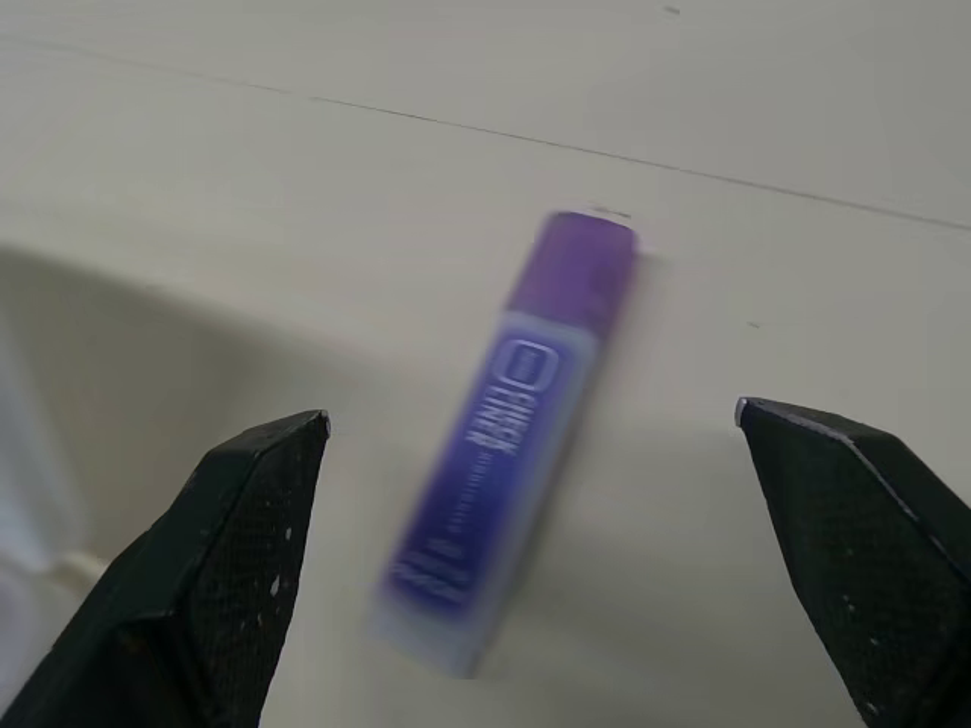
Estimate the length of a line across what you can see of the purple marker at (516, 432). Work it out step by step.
Physical span ≈ 11.5 cm
Opposite edges: (416, 654), (612, 222)
Span in pixels = sqrt((612 - 416)^2 + (654 - 222)^2) = 474 px
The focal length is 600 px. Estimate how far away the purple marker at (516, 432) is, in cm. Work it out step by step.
Distance from the camera = focal length * physical span / span in pixels = 600 * 11.5 / 474 = 14.6 cm
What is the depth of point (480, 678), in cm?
11.6
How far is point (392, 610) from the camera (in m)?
0.124
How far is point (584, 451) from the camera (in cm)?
13.9
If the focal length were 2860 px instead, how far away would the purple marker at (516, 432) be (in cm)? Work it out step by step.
Distance from the camera = focal length * physical span / span in pixels = 2860 * 11.5 / 474 = 69.4 cm
